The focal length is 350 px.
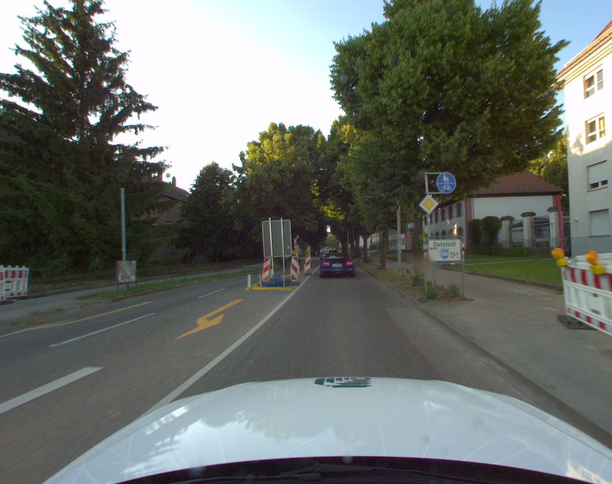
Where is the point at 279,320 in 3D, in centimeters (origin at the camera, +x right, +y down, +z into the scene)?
(-54, 170, 758)

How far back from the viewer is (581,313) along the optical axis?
5.25m

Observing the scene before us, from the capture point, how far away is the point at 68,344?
20.4 ft

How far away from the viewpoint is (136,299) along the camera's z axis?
12662 millimetres

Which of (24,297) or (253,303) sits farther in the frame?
(24,297)

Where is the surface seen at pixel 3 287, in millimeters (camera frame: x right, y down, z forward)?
(-9536, 1449, 12000)

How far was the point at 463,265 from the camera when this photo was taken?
64.8 ft

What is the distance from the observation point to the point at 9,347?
6.23 m

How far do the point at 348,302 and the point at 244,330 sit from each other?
392 centimetres

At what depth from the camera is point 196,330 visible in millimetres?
6861

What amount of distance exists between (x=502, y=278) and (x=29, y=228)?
23.3 m

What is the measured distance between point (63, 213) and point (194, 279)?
7778 mm

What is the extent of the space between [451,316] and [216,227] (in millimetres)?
39714

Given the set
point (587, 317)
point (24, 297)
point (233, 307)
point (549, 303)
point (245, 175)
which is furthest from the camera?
point (245, 175)

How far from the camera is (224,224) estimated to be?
4216 cm

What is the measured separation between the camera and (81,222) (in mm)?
18805

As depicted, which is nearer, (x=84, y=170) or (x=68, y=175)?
(x=68, y=175)

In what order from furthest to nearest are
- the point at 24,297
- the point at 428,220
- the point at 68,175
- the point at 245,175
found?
the point at 428,220, the point at 245,175, the point at 68,175, the point at 24,297

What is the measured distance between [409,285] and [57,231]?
17.9m

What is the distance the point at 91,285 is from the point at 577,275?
60.1 feet

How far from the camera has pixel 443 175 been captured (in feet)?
31.1

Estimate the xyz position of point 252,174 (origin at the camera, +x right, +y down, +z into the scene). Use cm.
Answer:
(-438, -566, 3000)

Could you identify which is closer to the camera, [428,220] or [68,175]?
[68,175]
